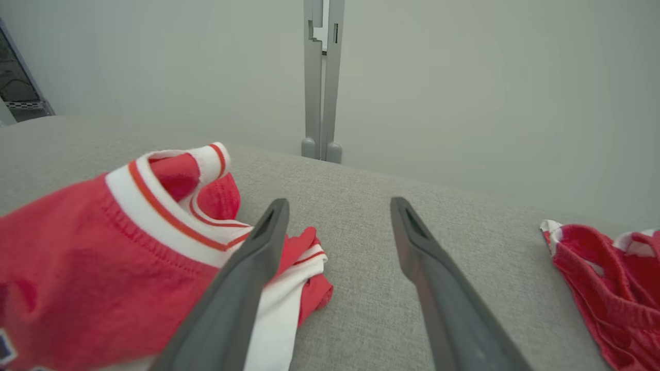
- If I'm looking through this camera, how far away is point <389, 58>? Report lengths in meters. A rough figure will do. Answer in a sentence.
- Point <389, 58> has a depth from the camera of 0.51 meters.
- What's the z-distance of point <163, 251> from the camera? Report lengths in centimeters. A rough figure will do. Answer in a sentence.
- The distance from the camera to point <163, 251> is 11 centimeters.
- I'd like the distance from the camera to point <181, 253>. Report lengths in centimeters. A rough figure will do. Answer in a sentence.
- The distance between the lens and point <181, 253> is 11 centimeters.
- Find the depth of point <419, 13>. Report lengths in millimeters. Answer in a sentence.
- From the viewpoint of this photo, point <419, 13> is 456 millimeters away.
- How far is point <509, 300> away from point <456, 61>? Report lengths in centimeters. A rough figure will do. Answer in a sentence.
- A string stretched from point <509, 300> to point <456, 61> would measure 45 centimeters.
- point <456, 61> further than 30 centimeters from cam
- Yes.
